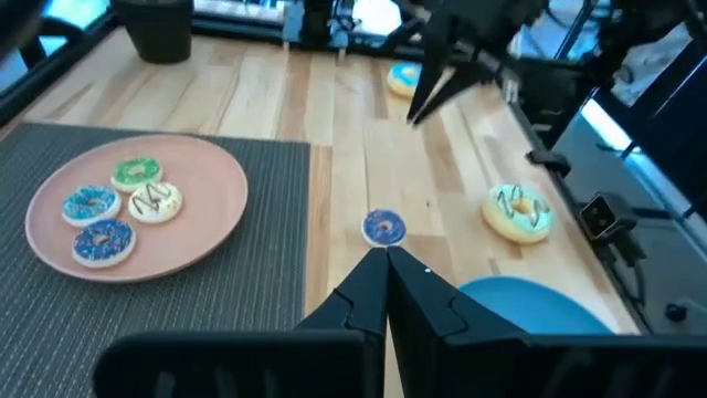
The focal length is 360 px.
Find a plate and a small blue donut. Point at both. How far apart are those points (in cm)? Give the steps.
Plate: pixel (202, 169), depth ~ 41.7 cm
Small blue donut: pixel (383, 224), depth ~ 39.4 cm
Offset across the image ~ 21.9 cm
Depth offset = 41.7 - 39.4 = 2.3 cm
Total distance = sqrt(offset across the image**2 + depth offset**2) = sqrt(21.9**2 + 2.3**2) = 22.0 cm
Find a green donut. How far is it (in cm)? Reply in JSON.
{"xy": [136, 171], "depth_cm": 38.3}
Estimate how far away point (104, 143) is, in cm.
43.8
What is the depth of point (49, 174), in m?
0.39
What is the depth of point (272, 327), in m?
0.31
